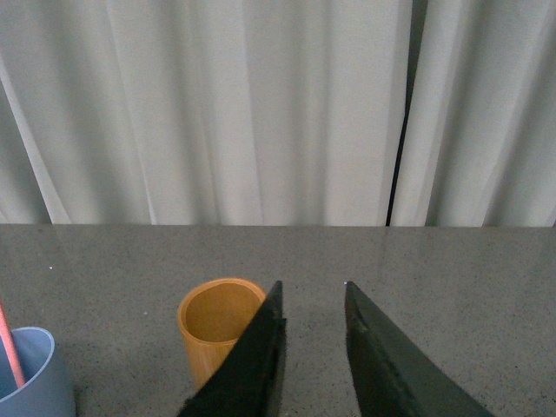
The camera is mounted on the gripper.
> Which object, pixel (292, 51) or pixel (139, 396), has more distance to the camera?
pixel (292, 51)
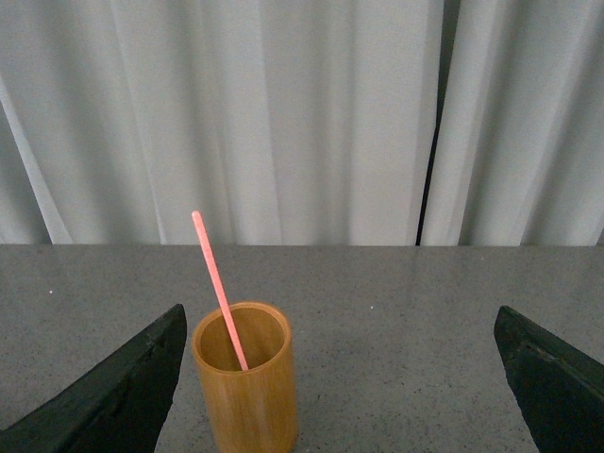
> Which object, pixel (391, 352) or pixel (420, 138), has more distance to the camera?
pixel (420, 138)
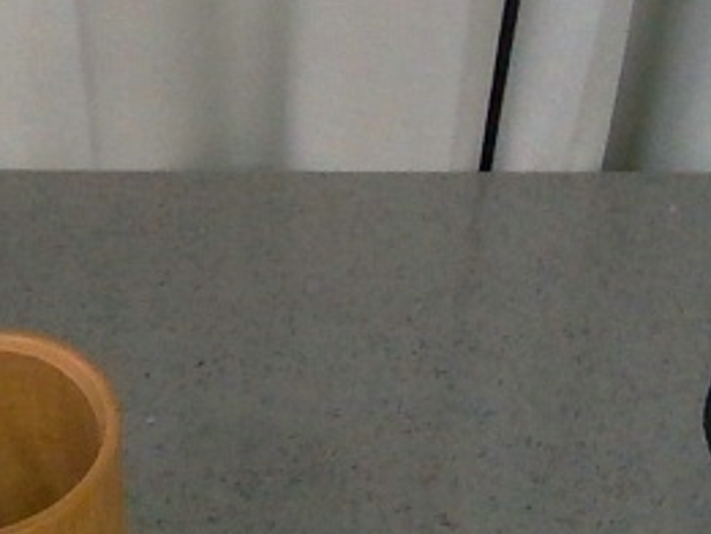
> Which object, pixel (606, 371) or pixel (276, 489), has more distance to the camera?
pixel (606, 371)
